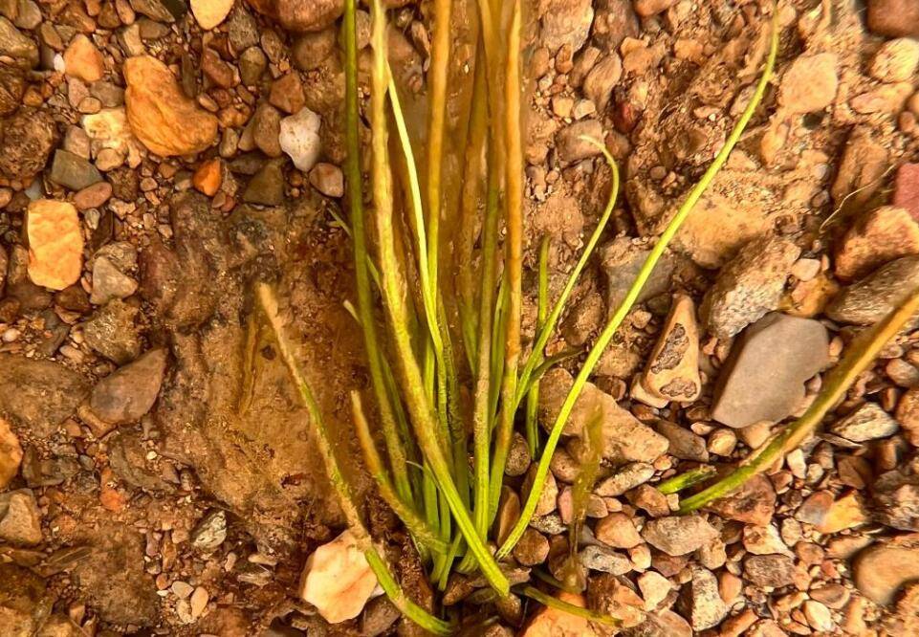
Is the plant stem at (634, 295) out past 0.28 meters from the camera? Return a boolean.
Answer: False
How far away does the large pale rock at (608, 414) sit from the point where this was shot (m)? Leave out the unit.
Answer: 0.136
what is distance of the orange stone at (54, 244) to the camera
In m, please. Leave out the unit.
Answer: 0.137
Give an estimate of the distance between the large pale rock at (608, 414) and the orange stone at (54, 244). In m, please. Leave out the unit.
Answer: 0.114
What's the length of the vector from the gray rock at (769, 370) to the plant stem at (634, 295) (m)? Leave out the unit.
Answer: 0.032
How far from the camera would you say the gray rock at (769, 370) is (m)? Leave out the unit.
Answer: 0.128
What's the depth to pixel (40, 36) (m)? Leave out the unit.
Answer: 0.134
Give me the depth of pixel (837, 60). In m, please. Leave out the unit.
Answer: 0.123
